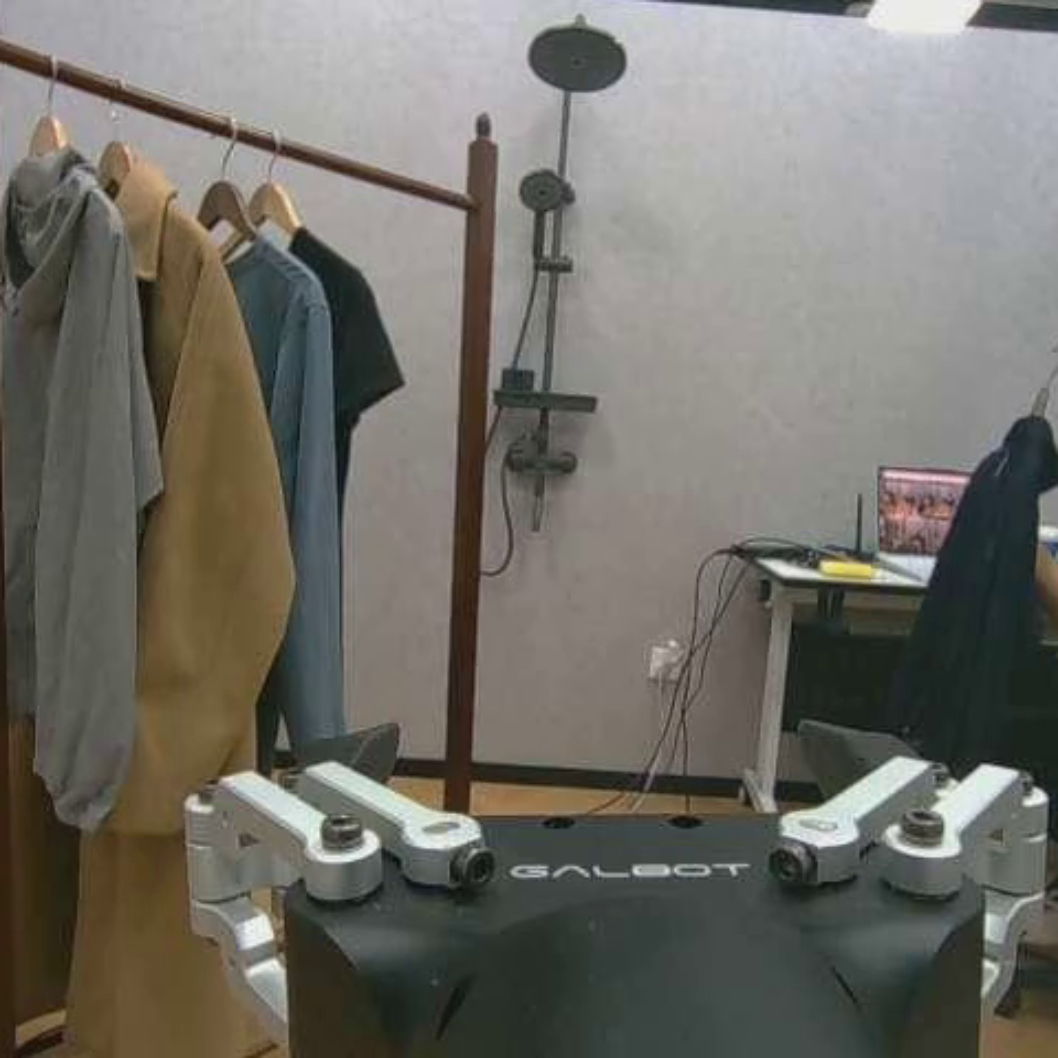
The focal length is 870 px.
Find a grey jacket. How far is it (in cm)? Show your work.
Pixel: (76, 397)
Opposite edges: (74, 152), (88, 827)
Apparent size = sqrt((88 - 74)^2 + (827 - 152)^2) = 675 px
Physical size: about 68.0 cm
Distance from the camera = focal length * physical size / apparent size = 870 * 68.0 / 675 = 87.6 cm
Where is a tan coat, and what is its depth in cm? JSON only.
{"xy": [148, 997], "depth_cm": 98.1}
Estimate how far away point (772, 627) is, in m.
2.195
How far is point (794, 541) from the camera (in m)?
2.361
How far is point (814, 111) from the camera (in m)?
2.232
